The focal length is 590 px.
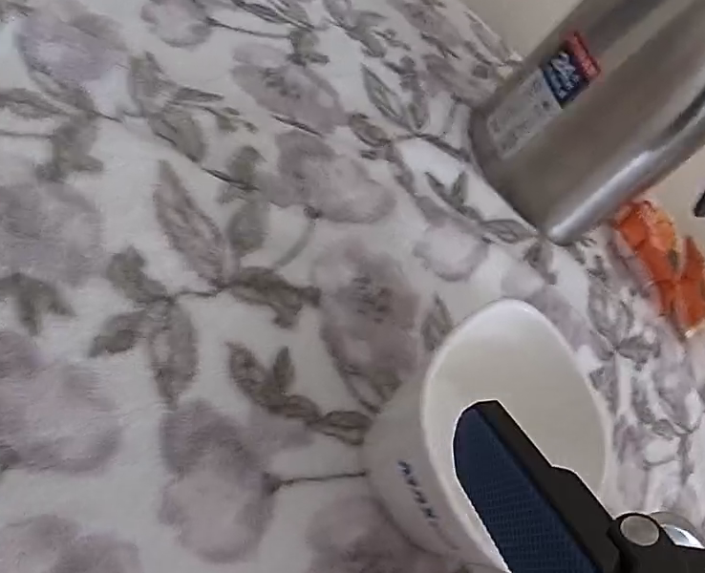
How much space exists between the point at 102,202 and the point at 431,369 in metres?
0.15

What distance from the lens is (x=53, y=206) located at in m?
0.22

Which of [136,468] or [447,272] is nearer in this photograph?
[136,468]

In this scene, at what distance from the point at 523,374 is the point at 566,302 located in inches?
4.50

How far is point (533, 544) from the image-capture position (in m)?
0.09

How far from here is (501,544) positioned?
99mm

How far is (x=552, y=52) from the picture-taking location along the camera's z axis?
341 millimetres

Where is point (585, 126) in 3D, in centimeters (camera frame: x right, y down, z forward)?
(14.9, -9.4, 33.8)

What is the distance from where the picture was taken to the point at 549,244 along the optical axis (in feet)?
1.27

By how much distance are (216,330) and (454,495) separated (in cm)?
11.9

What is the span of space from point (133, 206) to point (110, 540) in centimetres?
14.3

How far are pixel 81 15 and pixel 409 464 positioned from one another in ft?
0.92

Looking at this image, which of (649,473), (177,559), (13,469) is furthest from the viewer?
(649,473)

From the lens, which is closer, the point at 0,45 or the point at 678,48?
the point at 0,45

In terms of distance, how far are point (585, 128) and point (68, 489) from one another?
1.103 ft

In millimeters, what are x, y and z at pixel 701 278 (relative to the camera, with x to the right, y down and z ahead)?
(311, 0, 450)

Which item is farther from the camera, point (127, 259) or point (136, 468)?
point (127, 259)

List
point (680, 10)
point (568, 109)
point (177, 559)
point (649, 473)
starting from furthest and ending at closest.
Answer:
point (649, 473) → point (568, 109) → point (680, 10) → point (177, 559)

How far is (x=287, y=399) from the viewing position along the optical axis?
0.25 meters

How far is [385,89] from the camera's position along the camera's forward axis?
0.38m

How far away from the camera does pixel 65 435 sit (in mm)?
192

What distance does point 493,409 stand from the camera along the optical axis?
113 mm

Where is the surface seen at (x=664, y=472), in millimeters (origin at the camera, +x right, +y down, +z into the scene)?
(242, 139, 383)
